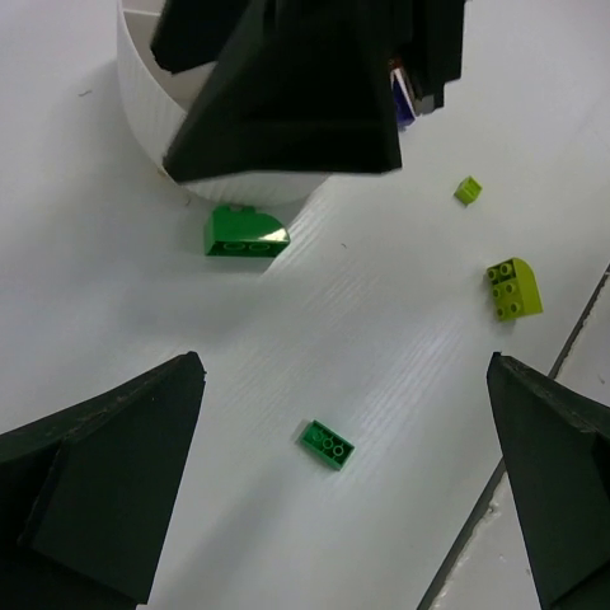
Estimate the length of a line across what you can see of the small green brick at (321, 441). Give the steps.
Physical size ≈ 3.2 cm
Edge pixels: (306, 431), (347, 459)
Size in the image = √((347 − 306)² + (459 − 431)²) = 50 px
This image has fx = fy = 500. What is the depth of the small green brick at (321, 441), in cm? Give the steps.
Depth = focal length × physical size ÷ size in the image = 500 × 3.2 ÷ 50 = 32.0 cm
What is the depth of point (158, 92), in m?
0.232
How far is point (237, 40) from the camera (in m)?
0.136
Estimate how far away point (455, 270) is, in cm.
40.5
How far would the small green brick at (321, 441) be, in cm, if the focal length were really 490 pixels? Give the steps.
Depth = focal length × physical size ÷ size in the image = 490 × 3.2 ÷ 50 = 31.4 cm
